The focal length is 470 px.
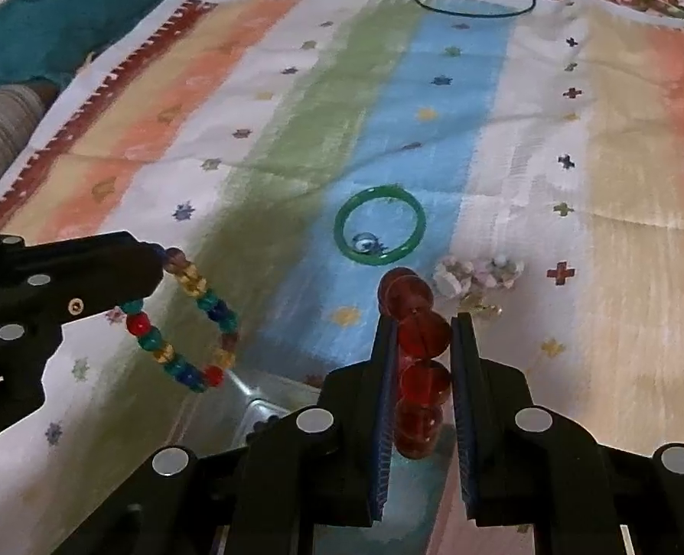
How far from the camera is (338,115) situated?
0.462 m

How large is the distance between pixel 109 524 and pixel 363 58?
0.548 metres

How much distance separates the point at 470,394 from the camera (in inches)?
3.50

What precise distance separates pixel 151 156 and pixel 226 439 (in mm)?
335

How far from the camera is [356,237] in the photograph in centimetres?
37.0

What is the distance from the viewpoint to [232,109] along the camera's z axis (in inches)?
19.91

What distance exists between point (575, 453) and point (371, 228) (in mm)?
310

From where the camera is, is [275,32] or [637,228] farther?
[275,32]

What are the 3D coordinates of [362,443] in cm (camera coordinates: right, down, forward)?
(0.3, 2.9, 7.9)

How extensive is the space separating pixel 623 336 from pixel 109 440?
1.187 feet

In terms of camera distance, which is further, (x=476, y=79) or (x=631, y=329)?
(x=476, y=79)

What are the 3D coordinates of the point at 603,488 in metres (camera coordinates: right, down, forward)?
(0.038, 0.034, 0.060)

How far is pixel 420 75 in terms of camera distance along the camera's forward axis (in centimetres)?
47.7

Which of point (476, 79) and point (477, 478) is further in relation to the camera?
point (476, 79)

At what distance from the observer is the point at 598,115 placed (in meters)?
0.386

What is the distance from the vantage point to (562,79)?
1.403 ft

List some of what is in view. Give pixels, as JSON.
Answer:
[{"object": "multi bracelet", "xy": [189, 325]}]

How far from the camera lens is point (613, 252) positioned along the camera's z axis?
0.993 feet
